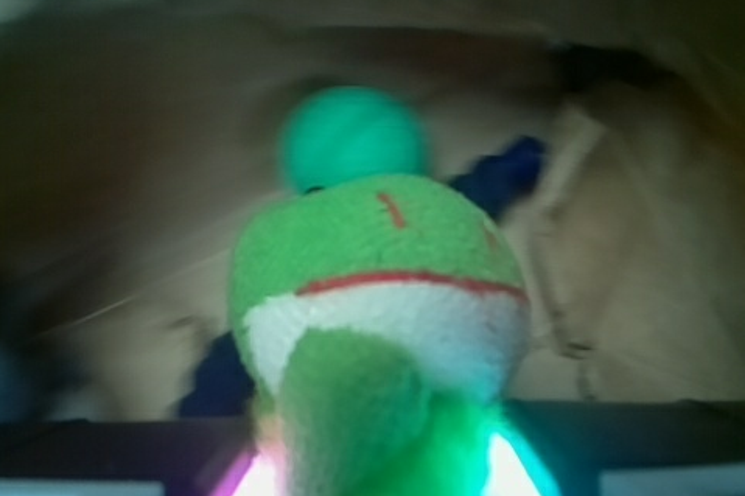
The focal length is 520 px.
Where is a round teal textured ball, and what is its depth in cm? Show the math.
Pixel: (347, 134)
Endpoints: (281, 145), (420, 124)
Span in the image = √((420 − 281)² + (145 − 124)²) = 141 px
Actual span ≈ 4.0 cm
Distance = focal length × actual span / span in the image = 520 × 4.0 / 141 = 14.8 cm
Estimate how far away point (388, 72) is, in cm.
15.8
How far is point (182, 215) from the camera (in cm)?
16.6
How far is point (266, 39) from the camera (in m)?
0.136
